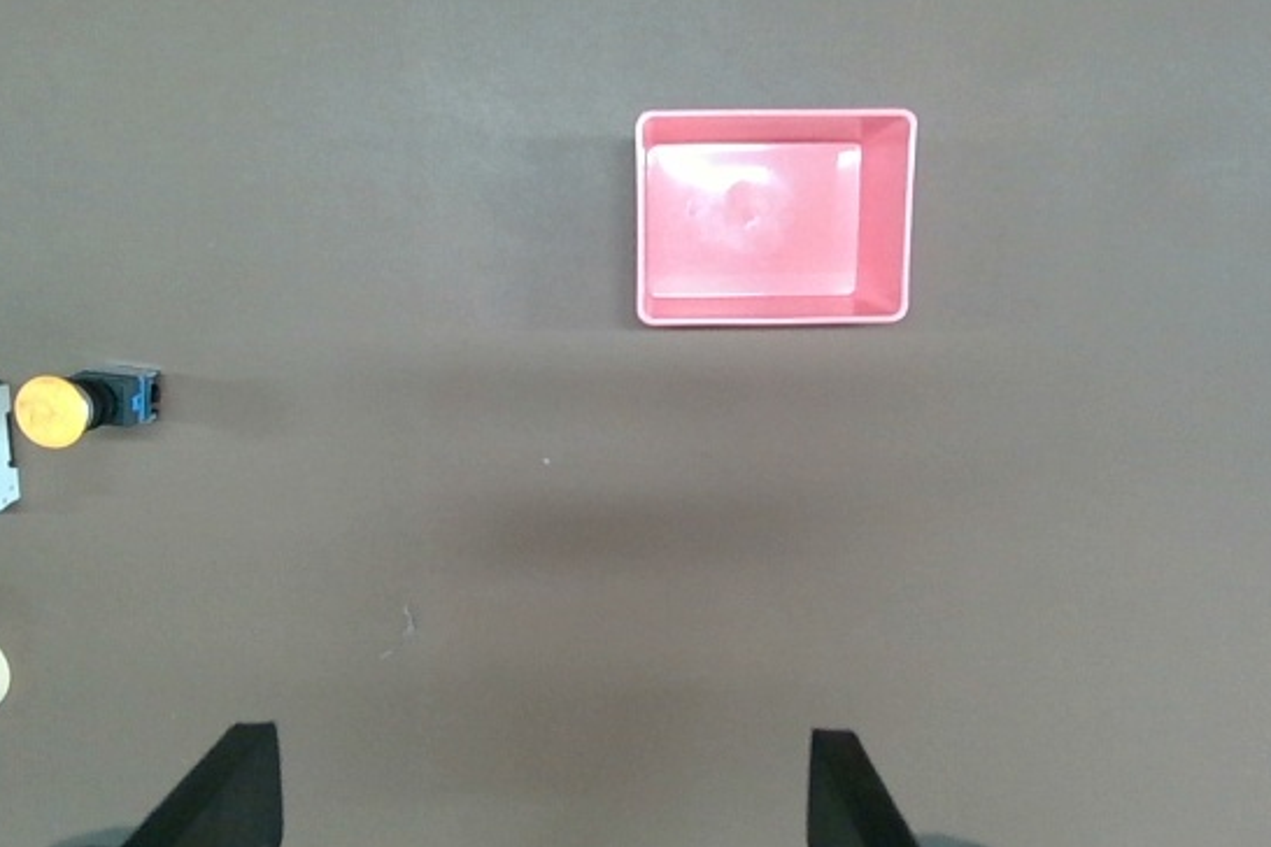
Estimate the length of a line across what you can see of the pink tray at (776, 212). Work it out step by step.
True size ≈ 15.2 cm
Edge pixels: (638, 217), (909, 217)
Size in pixels = 909 − 638 = 271 px
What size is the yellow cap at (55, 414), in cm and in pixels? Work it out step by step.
True size ≈ 3.8 cm
Edge pixels: (25, 384), (77, 437)
Size in pixels = √((77 − 25)² + (437 − 384)²) = 74 px
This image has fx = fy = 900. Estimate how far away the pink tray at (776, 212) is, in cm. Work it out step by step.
Distance = focal length × true size ÷ size in pixels = 900 × 15.2 ÷ 271 = 50.5 cm
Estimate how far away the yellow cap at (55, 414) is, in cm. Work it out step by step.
Distance = focal length × true size ÷ size in pixels = 900 × 3.8 ÷ 74 = 46.2 cm
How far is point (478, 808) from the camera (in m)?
0.608
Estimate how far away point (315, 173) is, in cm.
52.4
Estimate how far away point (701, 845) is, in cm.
61.7
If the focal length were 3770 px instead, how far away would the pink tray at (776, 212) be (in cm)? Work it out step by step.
Distance = focal length × true size ÷ size in pixels = 3770 × 15.2 ÷ 271 = 211.5 cm
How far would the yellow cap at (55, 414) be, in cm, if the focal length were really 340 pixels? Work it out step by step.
Distance = focal length × true size ÷ size in pixels = 340 × 3.8 ÷ 74 = 17.5 cm
